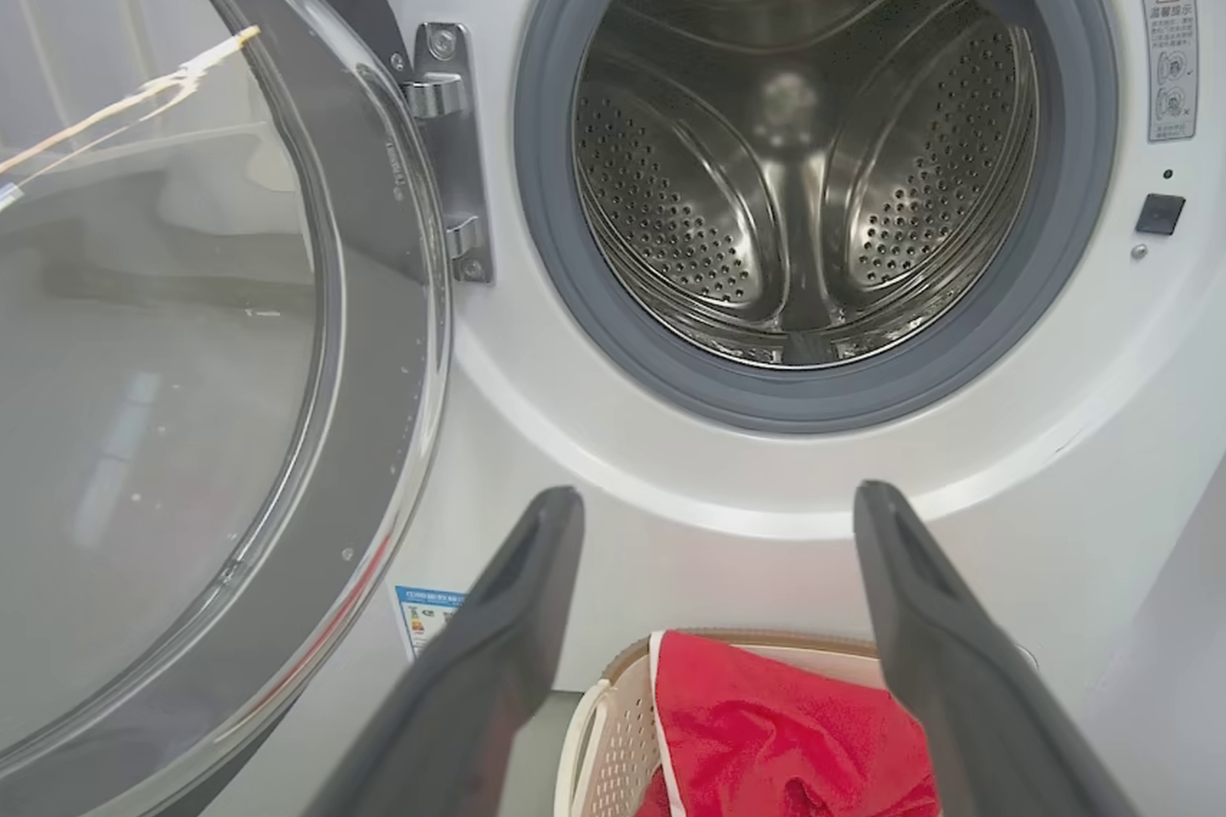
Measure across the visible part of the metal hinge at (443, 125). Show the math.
Real size ~ 14.4 cm
Edge pixels: (429, 24), (466, 280)
Size in the image = sqrt((466 - 429)**2 + (280 - 24)**2) = 259 px
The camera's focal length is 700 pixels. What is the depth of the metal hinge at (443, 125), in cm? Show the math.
Depth = focal length * real size / size in the image = 700 * 14.4 / 259 = 38.9 cm
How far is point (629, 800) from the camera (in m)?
0.534
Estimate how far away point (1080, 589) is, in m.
0.493
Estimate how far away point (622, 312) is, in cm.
47.0
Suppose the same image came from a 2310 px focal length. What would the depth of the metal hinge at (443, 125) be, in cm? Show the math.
Depth = focal length * real size / size in the image = 2310 * 14.4 / 259 = 128.4 cm
